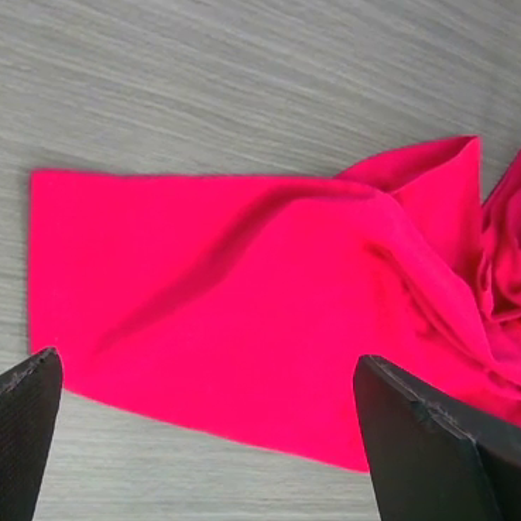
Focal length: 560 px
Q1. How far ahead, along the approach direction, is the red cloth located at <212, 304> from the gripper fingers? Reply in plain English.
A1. The gripper's remaining advance to be level with the red cloth located at <212, 304> is 130 millimeters.

